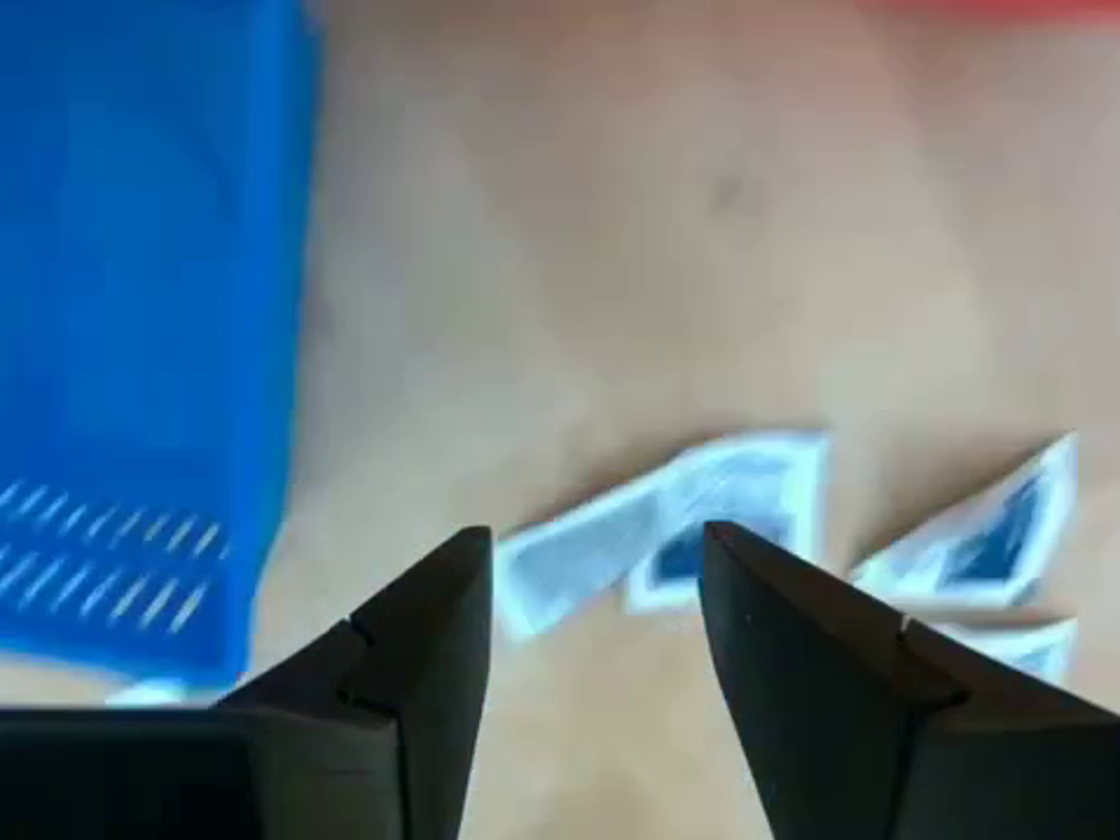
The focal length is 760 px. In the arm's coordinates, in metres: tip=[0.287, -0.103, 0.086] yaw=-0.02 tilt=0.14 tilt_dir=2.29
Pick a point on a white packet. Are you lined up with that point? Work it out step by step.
White packet: pixel (966, 562)
Spot straight below the gripper: (592, 406)
Gap right in the picture: about 0.099 m
Gap up in the picture: about -0.039 m
Picture right, in the arm's axes = (cos(yaw), sin(yaw)) = (cos(-0.02), sin(-0.02)) = (1.000, -0.020)
Picture up, in the arm's axes = (-sin(yaw), cos(yaw)) = (0.020, 1.000)
Move = gap right * picture right + gap up * picture up = 0.099 * (1.000, -0.020) + (-0.039) * (0.020, 1.000) = (0.098, -0.041) m
New position = tip + move = (0.287, -0.103) + (0.098, -0.041) = (0.385, -0.144) m
Length of the move = sqrt(0.098^2 + (-0.041)^2) = 0.106 m
Lined up (within 0.02 m)? 0.106 >= 0.02, so no
